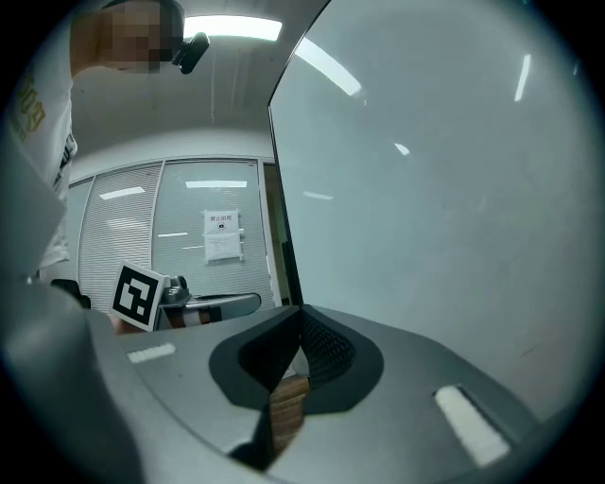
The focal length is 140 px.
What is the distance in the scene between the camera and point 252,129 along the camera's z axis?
1.575 metres

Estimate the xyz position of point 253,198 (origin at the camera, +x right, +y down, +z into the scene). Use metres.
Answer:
(-0.503, -0.412, 1.388)

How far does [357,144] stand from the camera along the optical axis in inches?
6.13

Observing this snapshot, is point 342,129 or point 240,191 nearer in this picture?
point 342,129

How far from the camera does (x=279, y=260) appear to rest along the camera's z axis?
1.368 metres

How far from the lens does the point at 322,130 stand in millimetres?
206

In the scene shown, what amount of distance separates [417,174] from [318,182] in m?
0.155

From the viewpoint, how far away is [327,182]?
0.211 m

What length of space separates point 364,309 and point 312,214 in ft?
0.570

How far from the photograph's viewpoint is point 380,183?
0.139 metres

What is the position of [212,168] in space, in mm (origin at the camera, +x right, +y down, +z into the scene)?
(-962, -748, 1276)

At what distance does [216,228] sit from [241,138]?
1201mm

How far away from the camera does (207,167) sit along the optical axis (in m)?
1.256

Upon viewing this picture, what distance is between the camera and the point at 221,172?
1312 millimetres

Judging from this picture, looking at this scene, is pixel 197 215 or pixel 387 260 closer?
pixel 387 260

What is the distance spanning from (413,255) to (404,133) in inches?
4.79

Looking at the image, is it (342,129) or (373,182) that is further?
(342,129)
